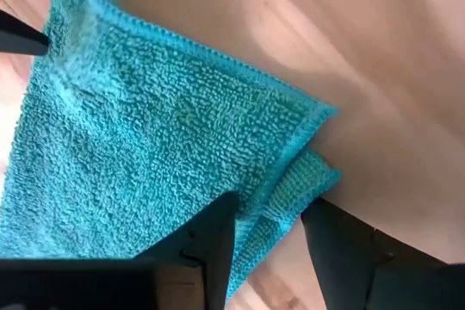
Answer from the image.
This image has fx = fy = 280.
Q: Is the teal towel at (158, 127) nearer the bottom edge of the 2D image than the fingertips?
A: no
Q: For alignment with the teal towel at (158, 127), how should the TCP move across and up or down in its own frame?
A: 4.8 cm to the left, then 2.8 cm up
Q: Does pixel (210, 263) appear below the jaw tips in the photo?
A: yes
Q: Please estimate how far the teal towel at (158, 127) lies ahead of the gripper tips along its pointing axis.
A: ~1.5 cm
